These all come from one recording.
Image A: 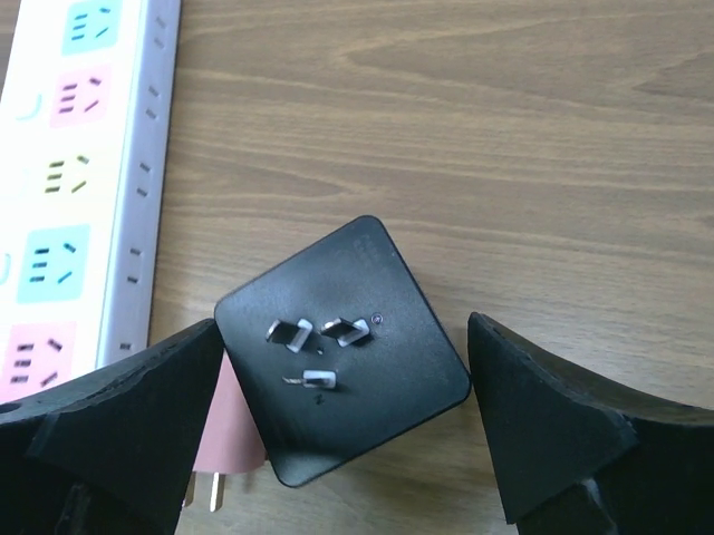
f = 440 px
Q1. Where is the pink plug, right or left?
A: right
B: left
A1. B

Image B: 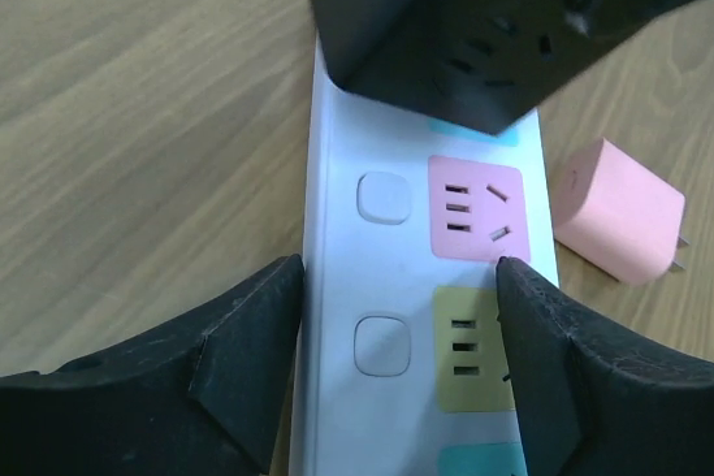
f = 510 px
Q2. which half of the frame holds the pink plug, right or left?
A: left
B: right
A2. B

